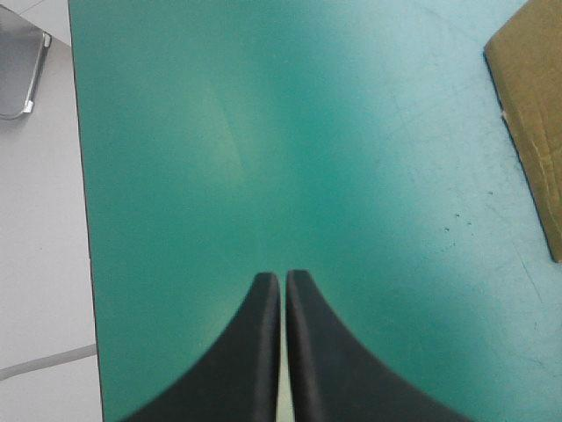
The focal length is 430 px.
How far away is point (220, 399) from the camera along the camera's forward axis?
0.06 meters

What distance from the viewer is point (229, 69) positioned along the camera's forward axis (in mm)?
455

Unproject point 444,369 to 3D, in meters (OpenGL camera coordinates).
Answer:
(0.122, -0.132, -0.320)

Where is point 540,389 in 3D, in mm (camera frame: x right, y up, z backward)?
(177, -135, -295)

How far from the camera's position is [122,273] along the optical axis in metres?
0.44

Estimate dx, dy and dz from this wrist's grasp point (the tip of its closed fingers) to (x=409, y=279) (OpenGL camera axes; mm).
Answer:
(102, -39, -223)

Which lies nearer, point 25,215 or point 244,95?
point 244,95

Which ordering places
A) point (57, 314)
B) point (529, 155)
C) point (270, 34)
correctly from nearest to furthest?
point (529, 155)
point (270, 34)
point (57, 314)

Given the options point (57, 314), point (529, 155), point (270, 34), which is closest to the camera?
point (529, 155)

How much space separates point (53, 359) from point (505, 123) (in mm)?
1630

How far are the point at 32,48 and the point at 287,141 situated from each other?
6.456 feet

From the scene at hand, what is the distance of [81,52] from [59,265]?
1.28m

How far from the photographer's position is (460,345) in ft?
1.05

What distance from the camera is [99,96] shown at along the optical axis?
1.696 feet

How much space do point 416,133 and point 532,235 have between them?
0.381ft

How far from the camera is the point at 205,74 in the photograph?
46.6 cm

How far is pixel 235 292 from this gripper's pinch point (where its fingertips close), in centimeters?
28.5

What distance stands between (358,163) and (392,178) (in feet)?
0.10

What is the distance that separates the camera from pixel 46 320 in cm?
157.4

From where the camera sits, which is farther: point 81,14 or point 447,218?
point 81,14

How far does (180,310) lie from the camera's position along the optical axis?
409 mm

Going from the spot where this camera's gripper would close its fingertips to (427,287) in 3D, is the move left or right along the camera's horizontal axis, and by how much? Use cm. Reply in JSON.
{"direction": "right", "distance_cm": 11.4}

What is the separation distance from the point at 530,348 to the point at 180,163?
34.1 centimetres

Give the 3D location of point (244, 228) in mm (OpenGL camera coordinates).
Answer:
(-31, -36, -406)

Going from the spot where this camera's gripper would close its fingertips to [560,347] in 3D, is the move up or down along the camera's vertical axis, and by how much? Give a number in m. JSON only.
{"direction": "down", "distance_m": 0.076}

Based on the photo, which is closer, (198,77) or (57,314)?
(198,77)

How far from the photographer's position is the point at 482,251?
0.33 metres
